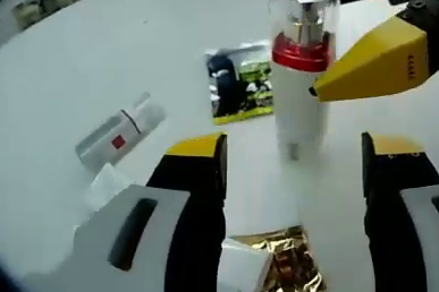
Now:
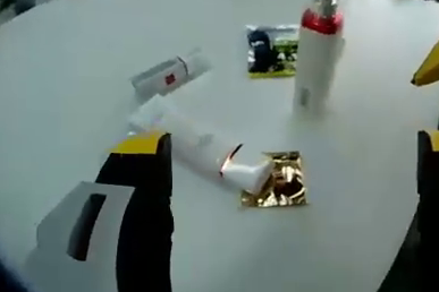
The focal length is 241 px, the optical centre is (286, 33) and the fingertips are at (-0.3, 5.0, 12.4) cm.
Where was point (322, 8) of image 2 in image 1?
[304, 30]
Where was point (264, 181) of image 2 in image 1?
[266, 275]
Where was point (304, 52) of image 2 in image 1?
[284, 86]
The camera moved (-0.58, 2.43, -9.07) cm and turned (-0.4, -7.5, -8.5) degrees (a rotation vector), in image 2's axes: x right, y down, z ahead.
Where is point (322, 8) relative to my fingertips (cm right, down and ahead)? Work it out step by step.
Same point in image 1: (304, 30)
Lens distortion: small
With the camera's turn undone = (304, 30) rotated by (0.4, 7.5, 8.5) degrees = (336, 33)
Shift in y = 33 - 8 = 25 px
Pixels from centre = 33 - 33 = 0 px
Depth = (focal length * move down - pixels from centre * move ahead) / shift = (241 * 2.43 - 0 * (-9.07)) / 25 = (585.63 - 0) / 25 = 585.63 / 25 = 23.4 cm
Right of the camera = (x - centre x) * depth / focal length = (322 - 286) * 23.4 / 241 = 3.5 cm
Down from the camera = (y - centre y) * depth / focal length = (8 - 33) * 23.4 / 241 = -2.4 cm
From the fingertips = (right, down, depth) - fingertips = (3.5, -2.4, 23.4) - (-0.3, 5.0, 12.4) = (3.8, -7.4, 11.0) cm
Between the fingers? no
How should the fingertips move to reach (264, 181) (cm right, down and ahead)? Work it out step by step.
Same point in image 1: (266, 275)
Lens distortion: too large to triangulate
Estimated depth ~ 19.1 cm
Right of the camera ~ -2.0 cm
Down from the camera ~ 13.7 cm
From the fingertips = (right, down, depth) - fingertips = (-2.0, 13.7, 19.1) - (-0.3, 5.0, 12.4) = (-1.7, 8.7, 6.7) cm
Between the fingers? no
